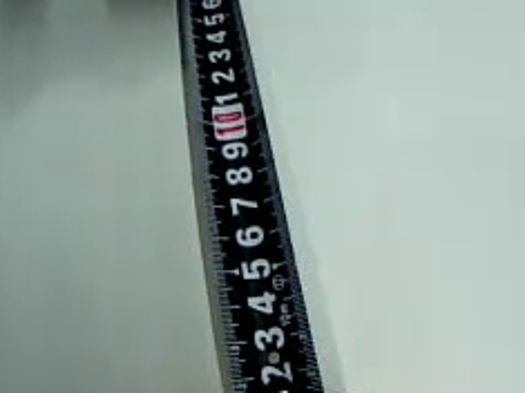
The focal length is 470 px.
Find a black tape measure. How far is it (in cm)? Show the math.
Position in the image: (253, 284)
Edge pixels: (201, 225), (281, 208)
Size in pixels = √((281 - 201)² + (225 - 208)²) = 82 px
True size ≈ 2.4 cm
Distance from the camera = focal length · true size / size in pixels = 470 · 2.4 / 82 = 13.8 cm
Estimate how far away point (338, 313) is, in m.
0.136
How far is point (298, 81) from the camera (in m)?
0.170
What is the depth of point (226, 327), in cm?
12.4
